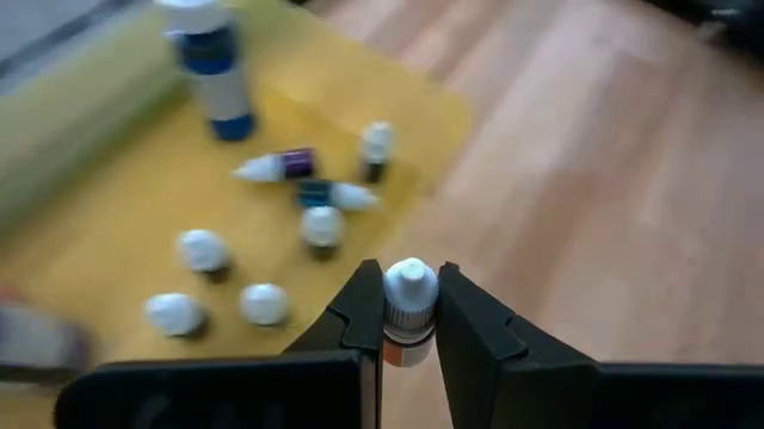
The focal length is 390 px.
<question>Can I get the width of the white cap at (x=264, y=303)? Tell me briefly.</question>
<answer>I'd say 22 mm.</answer>
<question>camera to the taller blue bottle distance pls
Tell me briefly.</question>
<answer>I'd say 183 mm.</answer>
